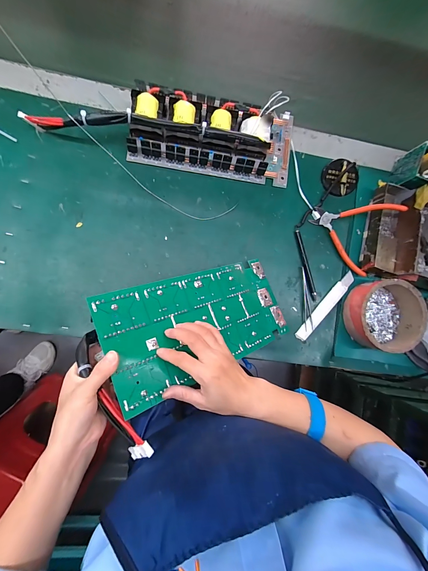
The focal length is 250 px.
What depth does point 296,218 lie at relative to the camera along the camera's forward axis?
465 millimetres

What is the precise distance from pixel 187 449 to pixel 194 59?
634 millimetres

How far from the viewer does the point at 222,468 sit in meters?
0.214

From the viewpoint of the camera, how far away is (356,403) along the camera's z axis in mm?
817

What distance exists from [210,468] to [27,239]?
1.414 feet

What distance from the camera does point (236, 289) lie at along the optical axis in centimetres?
40.1

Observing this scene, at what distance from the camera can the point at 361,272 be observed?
17.93 inches

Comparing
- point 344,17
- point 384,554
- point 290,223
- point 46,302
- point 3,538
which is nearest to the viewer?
point 384,554

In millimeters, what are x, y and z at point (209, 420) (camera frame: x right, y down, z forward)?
(-5, 160, 296)

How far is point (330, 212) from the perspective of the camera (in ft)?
1.491

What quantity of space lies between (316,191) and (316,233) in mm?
78

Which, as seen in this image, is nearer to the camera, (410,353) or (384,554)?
(384,554)

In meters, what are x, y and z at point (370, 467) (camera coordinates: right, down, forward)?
(0.166, 0.193, 0.264)

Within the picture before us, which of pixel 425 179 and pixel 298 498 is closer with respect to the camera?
pixel 298 498

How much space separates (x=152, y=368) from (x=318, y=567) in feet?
0.687

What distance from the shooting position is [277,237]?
0.462 m

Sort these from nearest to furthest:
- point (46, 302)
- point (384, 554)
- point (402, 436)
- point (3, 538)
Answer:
point (384, 554)
point (3, 538)
point (46, 302)
point (402, 436)

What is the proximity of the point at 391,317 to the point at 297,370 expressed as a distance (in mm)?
706

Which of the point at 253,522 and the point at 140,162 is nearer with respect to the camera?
the point at 253,522

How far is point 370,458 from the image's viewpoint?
0.891 ft

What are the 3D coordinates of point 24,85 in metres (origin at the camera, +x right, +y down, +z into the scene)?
(-0.318, -0.336, 0.420)

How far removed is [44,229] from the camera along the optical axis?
41.5cm

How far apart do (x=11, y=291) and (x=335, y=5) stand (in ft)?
3.024
